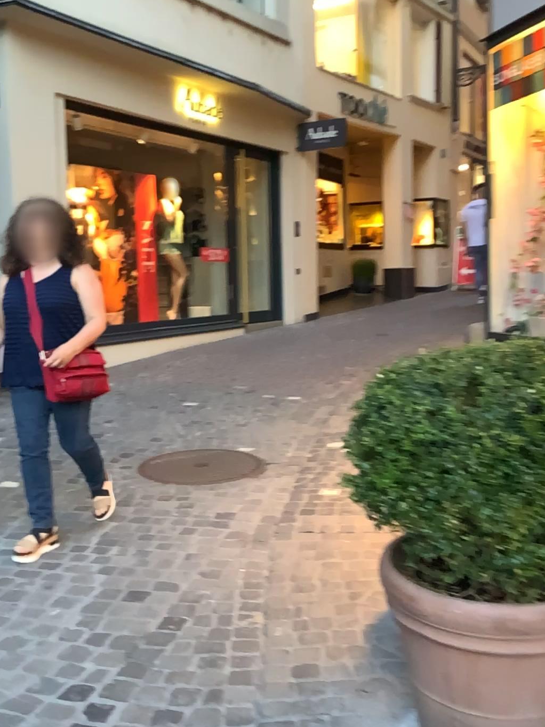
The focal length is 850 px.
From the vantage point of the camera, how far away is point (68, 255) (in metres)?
3.51

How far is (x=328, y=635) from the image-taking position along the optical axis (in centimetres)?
278

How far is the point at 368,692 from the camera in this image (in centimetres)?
243

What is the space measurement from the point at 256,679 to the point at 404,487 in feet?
3.27

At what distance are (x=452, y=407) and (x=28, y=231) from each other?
7.26 ft

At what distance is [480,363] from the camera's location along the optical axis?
208cm

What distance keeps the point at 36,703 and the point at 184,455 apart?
2.64 metres

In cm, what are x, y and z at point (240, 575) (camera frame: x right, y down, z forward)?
(-12, 80, 329)

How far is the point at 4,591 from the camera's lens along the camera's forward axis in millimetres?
3154

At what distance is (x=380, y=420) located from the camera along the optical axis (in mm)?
1974

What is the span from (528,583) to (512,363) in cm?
50

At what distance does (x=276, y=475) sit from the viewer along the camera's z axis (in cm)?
465

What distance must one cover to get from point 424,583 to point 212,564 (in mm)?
1611

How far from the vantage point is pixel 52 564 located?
3402 mm

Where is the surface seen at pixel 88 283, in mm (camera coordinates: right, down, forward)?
(-757, -328, 3487)

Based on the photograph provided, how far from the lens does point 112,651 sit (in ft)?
8.92

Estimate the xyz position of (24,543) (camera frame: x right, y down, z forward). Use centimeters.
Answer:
(-102, 74, 356)
